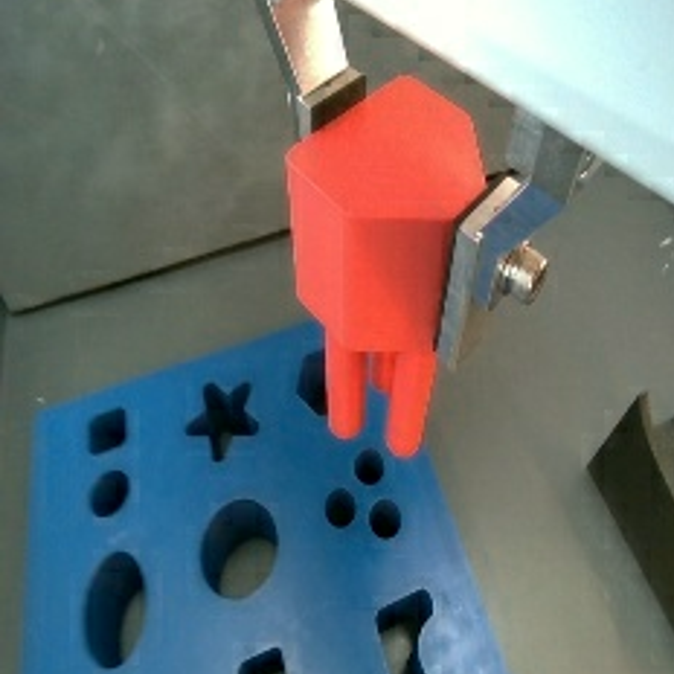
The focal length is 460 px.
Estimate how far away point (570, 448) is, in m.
0.342
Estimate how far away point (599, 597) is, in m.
0.294
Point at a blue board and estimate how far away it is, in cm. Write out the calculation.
Pixel: (149, 489)
Opposite edges: (30, 530), (454, 530)
Size in pixels = 454 - 30 = 424 px
Actual size ~ 23.8 cm
Depth = focal length * actual size / size in pixels = 460 * 23.8 / 424 = 25.8 cm
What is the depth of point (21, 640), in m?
0.270
